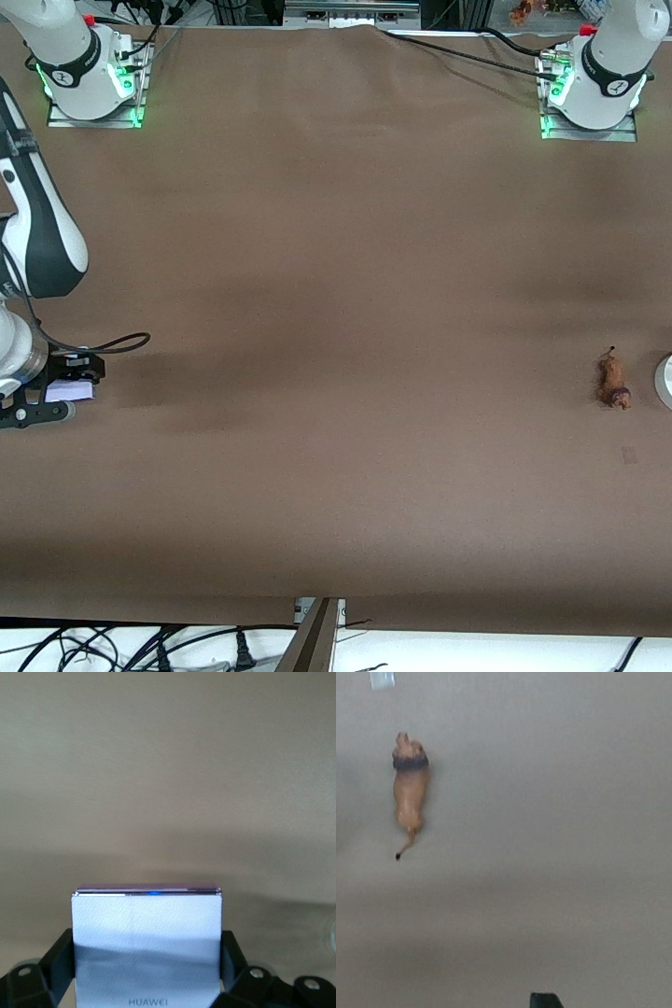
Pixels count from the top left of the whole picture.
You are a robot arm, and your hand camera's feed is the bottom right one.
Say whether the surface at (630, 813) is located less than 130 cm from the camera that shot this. Yes
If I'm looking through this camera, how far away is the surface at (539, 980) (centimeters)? 58.7 cm
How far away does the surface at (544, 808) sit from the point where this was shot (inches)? 22.1 in
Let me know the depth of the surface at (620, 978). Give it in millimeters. 596 mm
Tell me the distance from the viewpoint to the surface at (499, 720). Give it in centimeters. 54.4 cm
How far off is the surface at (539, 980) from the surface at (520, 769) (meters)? 0.224 m
